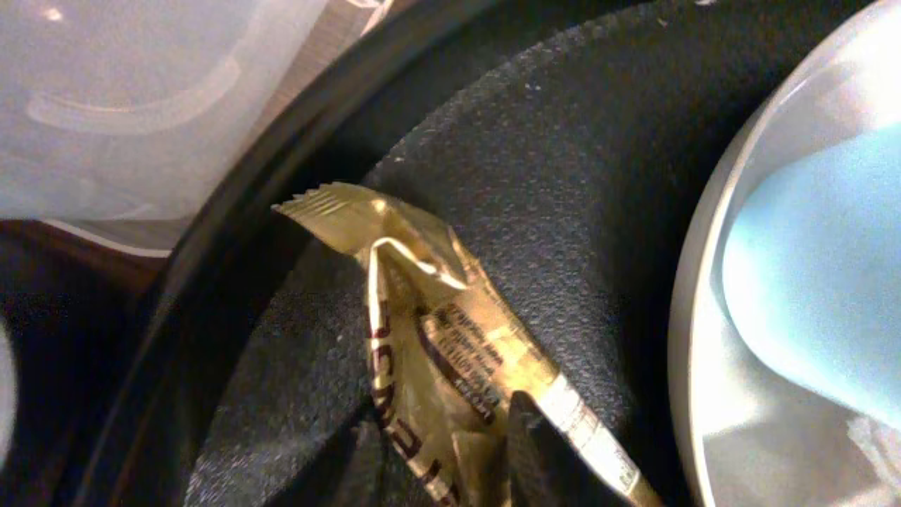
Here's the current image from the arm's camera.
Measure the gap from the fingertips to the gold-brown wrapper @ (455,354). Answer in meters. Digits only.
0.017
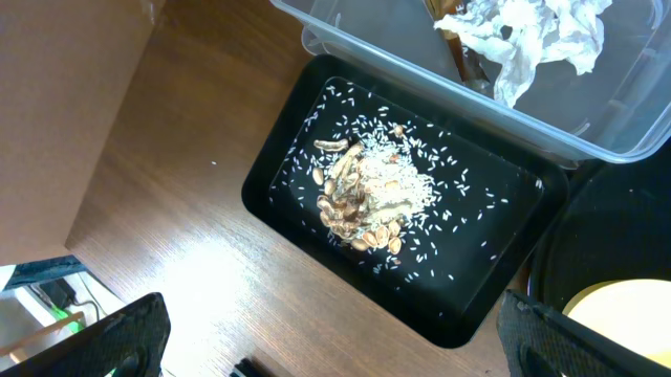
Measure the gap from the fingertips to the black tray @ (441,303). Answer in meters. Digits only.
0.278
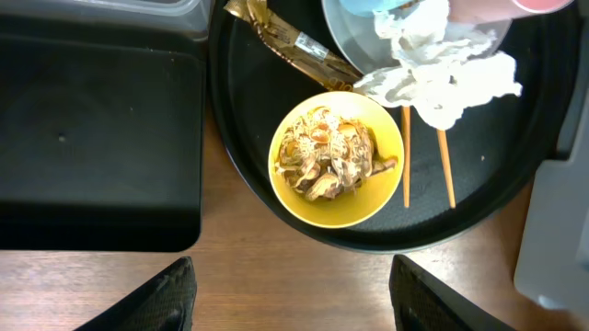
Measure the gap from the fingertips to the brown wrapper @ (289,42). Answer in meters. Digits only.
0.220
